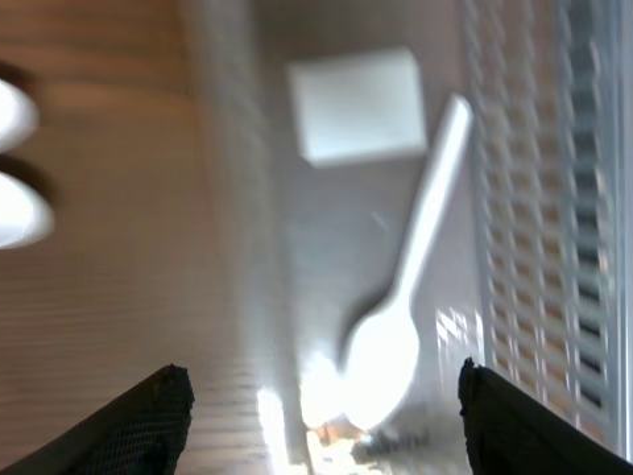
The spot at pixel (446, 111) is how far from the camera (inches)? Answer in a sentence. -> I'd say 8.4 inches.
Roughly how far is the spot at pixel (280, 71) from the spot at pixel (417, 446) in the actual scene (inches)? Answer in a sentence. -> It comes to 8.4 inches.
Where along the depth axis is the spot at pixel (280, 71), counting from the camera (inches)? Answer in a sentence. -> The spot at pixel (280, 71) sits about 8.0 inches away.
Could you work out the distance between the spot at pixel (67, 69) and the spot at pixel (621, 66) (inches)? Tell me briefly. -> roughly 8.6 inches
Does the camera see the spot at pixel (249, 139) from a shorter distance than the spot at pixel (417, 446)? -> Yes.
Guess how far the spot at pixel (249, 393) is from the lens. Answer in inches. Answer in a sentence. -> It's roughly 8.9 inches from the lens.
